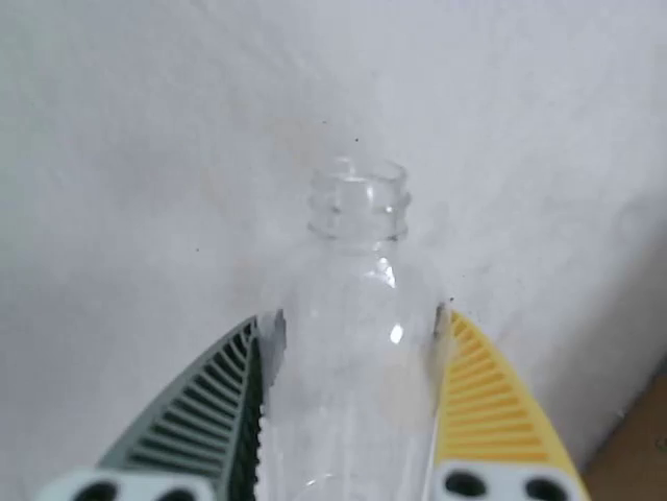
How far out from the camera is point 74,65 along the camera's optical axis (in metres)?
0.151

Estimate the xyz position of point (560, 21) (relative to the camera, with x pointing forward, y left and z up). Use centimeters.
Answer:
(16.3, -7.8, 8.0)

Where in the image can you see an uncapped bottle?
(360,314)

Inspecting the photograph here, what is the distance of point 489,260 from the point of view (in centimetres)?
16.9

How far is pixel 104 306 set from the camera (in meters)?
0.159

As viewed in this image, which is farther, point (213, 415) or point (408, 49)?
point (408, 49)

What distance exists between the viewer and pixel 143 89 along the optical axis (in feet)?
0.504

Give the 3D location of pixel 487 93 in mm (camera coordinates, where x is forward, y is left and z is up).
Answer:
(163, -53, 55)

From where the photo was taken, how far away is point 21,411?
0.524ft

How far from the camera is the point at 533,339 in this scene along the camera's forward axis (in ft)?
0.567

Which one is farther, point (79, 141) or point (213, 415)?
point (79, 141)

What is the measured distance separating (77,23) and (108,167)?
4.6cm

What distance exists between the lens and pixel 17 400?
0.522ft

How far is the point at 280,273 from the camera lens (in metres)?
0.161

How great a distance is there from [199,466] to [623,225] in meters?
0.164

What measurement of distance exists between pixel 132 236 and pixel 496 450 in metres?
0.127

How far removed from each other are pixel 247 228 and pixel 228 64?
0.177 feet
